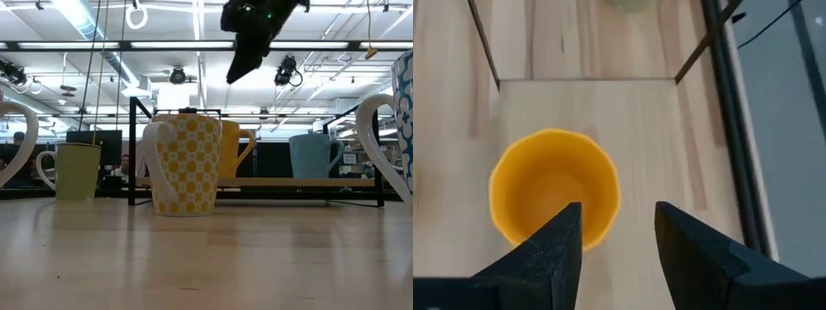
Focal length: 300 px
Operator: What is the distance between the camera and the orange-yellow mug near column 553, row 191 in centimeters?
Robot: 29.4
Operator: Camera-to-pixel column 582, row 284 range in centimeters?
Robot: 27.8
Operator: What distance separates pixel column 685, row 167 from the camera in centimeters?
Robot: 33.3
